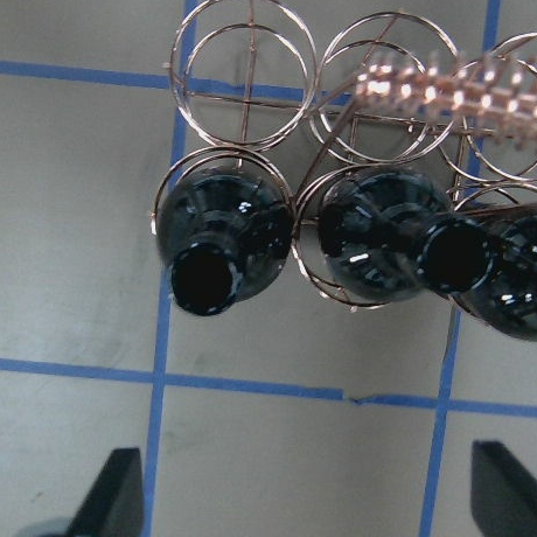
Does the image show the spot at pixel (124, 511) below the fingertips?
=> yes
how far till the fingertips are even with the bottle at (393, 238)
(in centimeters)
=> 8.3cm
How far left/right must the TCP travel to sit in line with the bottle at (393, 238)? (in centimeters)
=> right: 4.5cm
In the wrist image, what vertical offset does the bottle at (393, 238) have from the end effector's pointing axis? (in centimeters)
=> up: 5.9cm
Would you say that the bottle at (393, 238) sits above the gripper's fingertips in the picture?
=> yes
